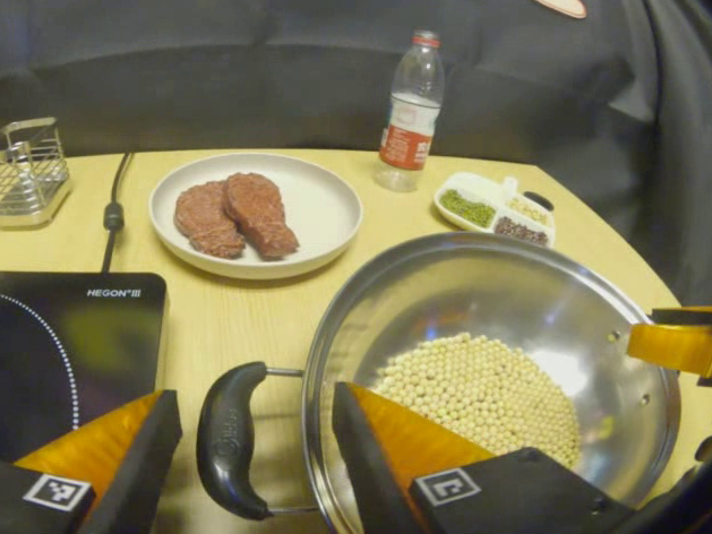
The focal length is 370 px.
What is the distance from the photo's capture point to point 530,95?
572 millimetres

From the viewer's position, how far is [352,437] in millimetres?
119

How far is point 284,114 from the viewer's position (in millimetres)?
486

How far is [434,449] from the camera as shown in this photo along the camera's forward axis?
4.12 inches

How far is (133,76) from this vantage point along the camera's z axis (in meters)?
0.353

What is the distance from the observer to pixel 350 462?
117mm

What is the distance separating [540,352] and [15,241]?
0.522 m

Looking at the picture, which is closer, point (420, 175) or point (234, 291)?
point (234, 291)

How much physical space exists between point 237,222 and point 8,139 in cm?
31.4

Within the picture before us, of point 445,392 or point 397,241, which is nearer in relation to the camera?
point 445,392

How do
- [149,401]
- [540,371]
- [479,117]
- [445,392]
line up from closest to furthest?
1. [149,401]
2. [445,392]
3. [540,371]
4. [479,117]

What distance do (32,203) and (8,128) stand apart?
12.3 centimetres

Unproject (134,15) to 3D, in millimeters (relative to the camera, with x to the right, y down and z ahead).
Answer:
(-253, -371, 288)

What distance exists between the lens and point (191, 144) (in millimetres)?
467

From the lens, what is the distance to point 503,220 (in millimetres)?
440

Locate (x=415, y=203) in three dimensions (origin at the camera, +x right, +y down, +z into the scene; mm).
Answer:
(80, -90, 456)

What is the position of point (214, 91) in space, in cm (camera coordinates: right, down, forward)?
(-18.2, -28.0, 42.0)

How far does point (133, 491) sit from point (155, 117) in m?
0.518

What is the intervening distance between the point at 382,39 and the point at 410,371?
0.489 m

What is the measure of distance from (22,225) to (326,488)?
1.359ft

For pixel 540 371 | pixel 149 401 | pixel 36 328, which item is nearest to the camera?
pixel 149 401

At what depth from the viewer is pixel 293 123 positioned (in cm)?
50.3

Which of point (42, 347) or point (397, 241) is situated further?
point (397, 241)
